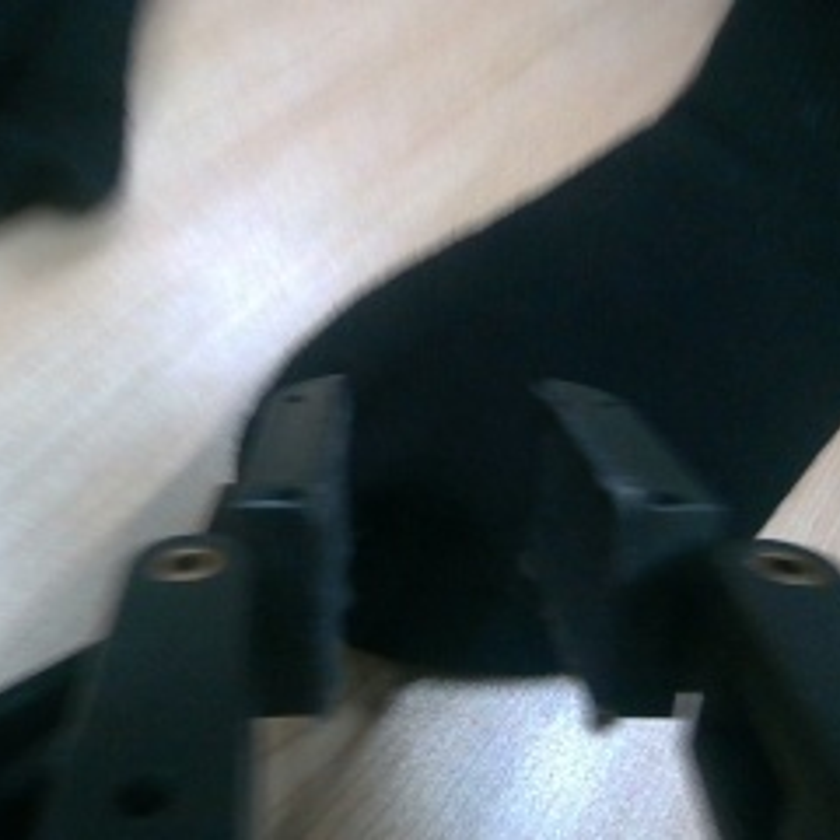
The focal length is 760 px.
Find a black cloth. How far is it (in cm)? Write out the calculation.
Pixel: (722, 278)
Endpoints: (547, 194), (781, 495)
Size in pixels = sqrt((781 - 547)**2 + (495 - 194)**2) = 381 px
Real size ~ 8.1 cm
Depth = focal length * real size / size in pixels = 760 * 8.1 / 381 = 16.2 cm
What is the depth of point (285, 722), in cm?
11.0
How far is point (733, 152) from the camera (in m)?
0.190
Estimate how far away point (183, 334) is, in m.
0.137
